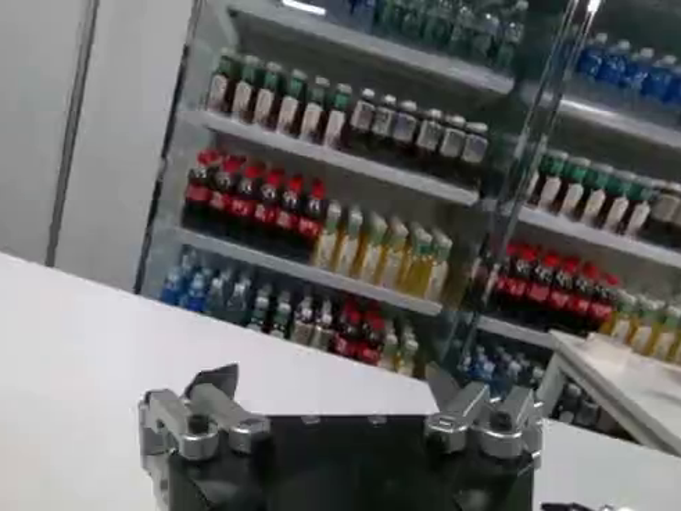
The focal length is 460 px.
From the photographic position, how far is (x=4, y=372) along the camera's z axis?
40.9 centimetres

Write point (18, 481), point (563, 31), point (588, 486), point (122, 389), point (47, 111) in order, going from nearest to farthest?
point (18, 481)
point (122, 389)
point (588, 486)
point (563, 31)
point (47, 111)

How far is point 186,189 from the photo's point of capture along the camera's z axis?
1.38 meters

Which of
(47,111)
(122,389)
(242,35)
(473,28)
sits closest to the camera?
(122,389)

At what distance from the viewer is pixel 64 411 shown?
1.275ft

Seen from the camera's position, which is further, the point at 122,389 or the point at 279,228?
the point at 279,228

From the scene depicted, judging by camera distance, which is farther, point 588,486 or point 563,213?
point 563,213

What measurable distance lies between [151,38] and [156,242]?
102.0 cm

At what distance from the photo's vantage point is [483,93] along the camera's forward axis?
5.030 feet

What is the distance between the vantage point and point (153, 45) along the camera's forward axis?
6.060ft

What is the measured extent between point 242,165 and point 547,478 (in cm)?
121.9

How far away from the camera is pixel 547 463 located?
578 millimetres

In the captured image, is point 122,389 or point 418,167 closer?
point 122,389

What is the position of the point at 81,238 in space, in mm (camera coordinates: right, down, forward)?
(-1170, -78, 1978)

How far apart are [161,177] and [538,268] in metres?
1.18

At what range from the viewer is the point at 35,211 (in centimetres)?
194.5

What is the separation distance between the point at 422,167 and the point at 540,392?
29.34 inches

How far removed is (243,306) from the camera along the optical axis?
1.42m

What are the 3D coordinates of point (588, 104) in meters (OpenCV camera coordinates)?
(0.756, -0.460, 1.454)

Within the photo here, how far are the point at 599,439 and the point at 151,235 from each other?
1155 mm

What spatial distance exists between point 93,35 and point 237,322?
138.5cm

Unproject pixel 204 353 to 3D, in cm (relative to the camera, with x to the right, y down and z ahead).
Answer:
(-17.3, 12.4, 56.9)

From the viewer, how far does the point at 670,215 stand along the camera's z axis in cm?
148.6
